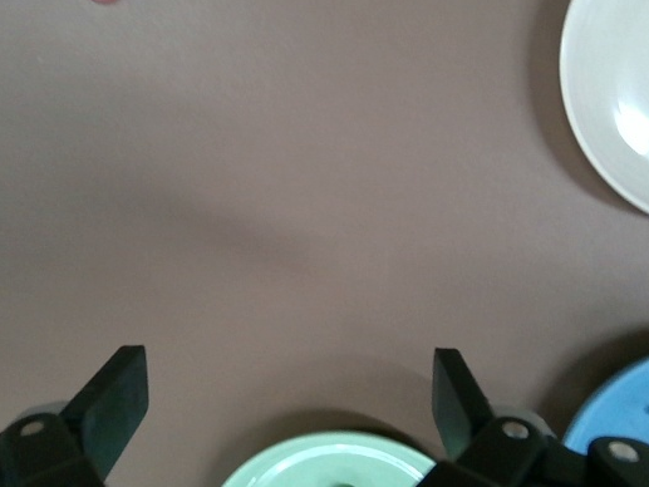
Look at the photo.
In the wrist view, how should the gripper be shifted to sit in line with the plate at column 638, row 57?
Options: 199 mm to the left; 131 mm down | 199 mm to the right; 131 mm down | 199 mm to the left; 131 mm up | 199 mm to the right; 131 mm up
199 mm to the right; 131 mm up
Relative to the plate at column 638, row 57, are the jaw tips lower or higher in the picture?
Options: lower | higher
lower
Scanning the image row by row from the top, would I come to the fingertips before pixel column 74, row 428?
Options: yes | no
yes
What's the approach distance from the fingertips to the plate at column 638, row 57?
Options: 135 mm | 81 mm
135 mm
